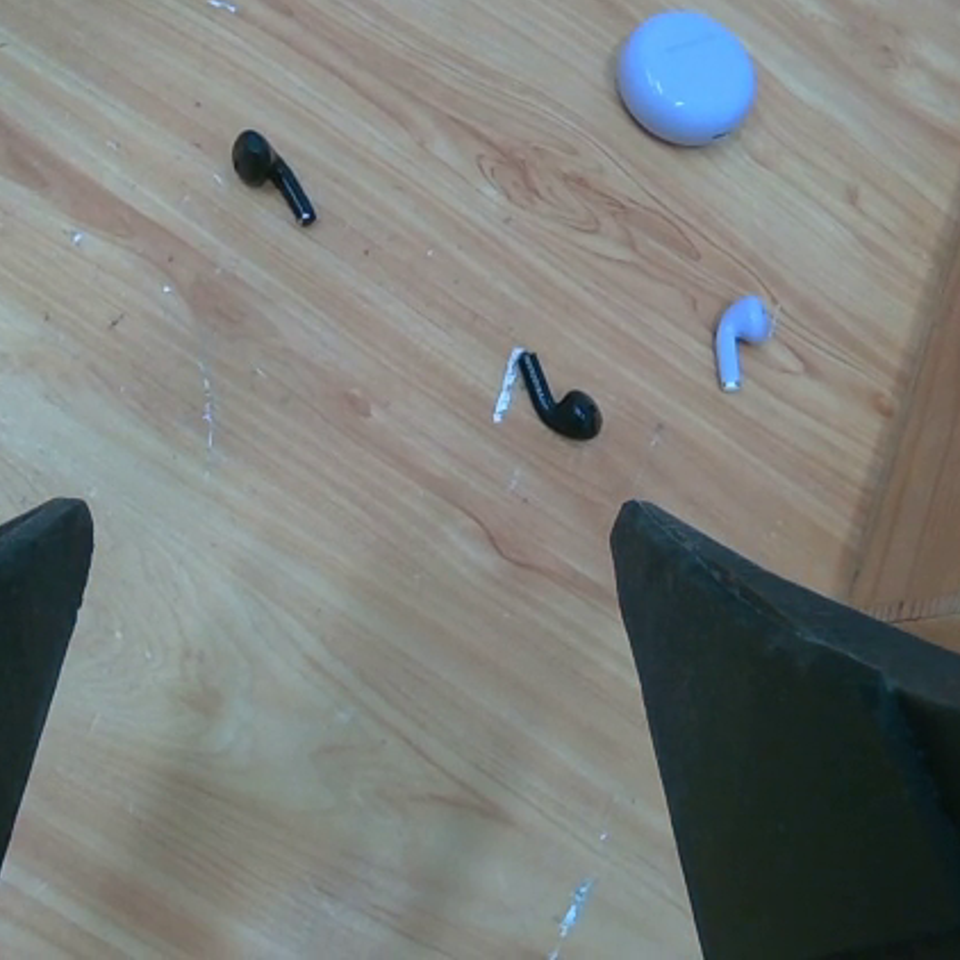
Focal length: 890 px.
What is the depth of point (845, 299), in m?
0.312
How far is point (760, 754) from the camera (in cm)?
9.3
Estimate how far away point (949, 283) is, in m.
0.318
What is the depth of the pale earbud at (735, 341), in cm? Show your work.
Actual size ≈ 2.7 cm
Endpoints: (719, 371), (761, 298)
Size in pixels = √((761 - 719)² + (371 - 298)²) = 84 px
Distance = focal length × actual size / size in pixels = 890 × 2.7 / 84 = 28.6 cm
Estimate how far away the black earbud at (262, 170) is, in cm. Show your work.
Actual size ≈ 3.2 cm
Endpoints: (237, 139), (306, 224)
Size in pixels = √((306 - 237)² + (224 - 139)²) = 109 px
Distance = focal length × actual size / size in pixels = 890 × 3.2 / 109 = 26.1 cm
